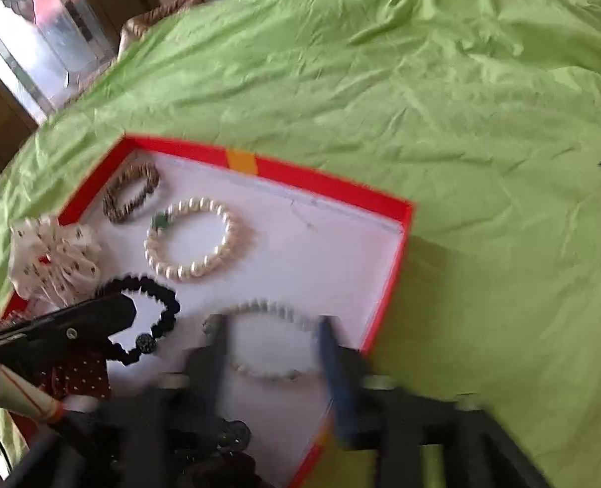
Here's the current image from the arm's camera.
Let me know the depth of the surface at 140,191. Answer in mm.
235 mm.

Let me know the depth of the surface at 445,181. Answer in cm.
20.1 cm.

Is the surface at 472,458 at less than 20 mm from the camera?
No.

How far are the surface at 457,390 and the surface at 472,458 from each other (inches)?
4.1 in.

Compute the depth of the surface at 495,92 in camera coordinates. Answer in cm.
23.9 cm.

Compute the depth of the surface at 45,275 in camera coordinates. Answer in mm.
167 mm.

